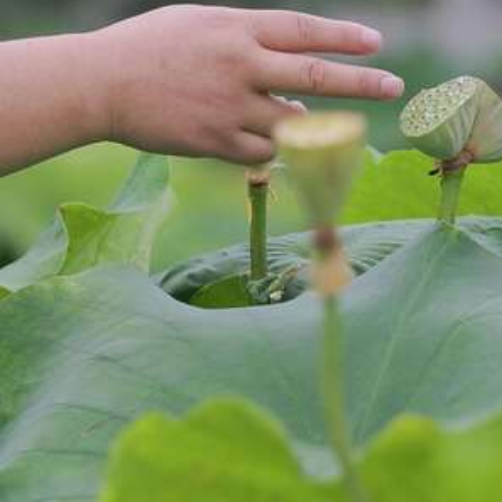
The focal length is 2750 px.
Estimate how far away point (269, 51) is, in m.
2.012
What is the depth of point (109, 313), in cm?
172.7
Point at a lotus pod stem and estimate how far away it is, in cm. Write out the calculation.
Location: (257, 218)
Endpoints: (257, 166), (257, 279)
Span in pixels = 279 - 166 = 113 px
Actual span ≈ 7.6 cm
Distance from the camera = focal length × actual span / span in pixels = 2750 × 7.6 / 113 = 185.0 cm
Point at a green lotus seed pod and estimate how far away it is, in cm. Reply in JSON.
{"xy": [460, 122], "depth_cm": 173.5}
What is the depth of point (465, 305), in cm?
166.8
